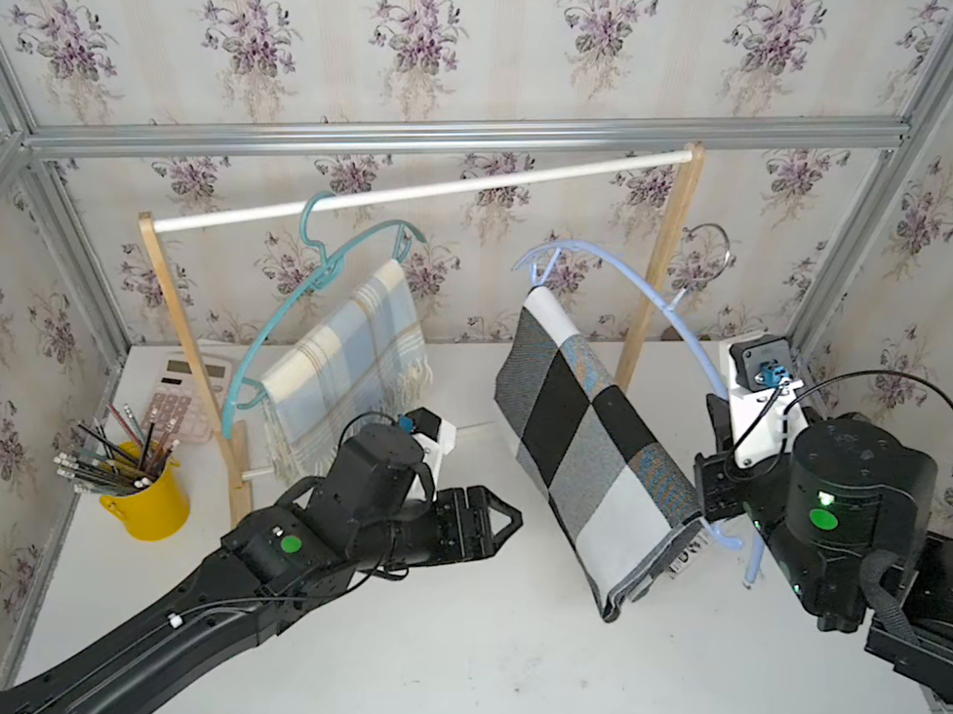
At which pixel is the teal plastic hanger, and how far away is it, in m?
(254, 398), 0.804 m
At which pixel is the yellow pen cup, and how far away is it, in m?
(159, 511), 0.923 m
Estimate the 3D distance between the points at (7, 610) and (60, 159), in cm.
62.2
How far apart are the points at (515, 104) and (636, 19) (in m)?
0.178
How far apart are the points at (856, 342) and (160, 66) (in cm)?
109.4
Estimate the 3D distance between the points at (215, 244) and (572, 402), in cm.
69.0
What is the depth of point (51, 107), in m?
0.951
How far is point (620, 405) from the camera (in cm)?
69.5
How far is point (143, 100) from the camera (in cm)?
95.2
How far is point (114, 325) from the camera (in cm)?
120.7
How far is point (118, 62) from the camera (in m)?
0.913
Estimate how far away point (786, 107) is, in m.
0.966
